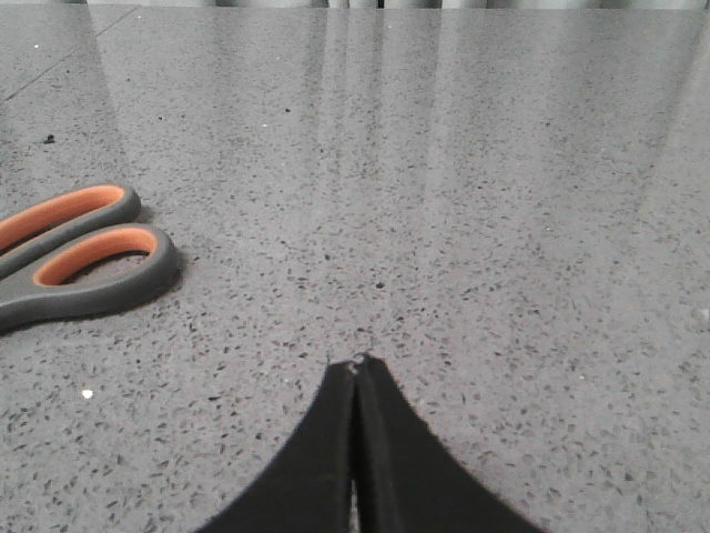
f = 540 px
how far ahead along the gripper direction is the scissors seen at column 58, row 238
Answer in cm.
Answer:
10.6 cm
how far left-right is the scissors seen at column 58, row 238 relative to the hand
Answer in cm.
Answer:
left by 11.7 cm
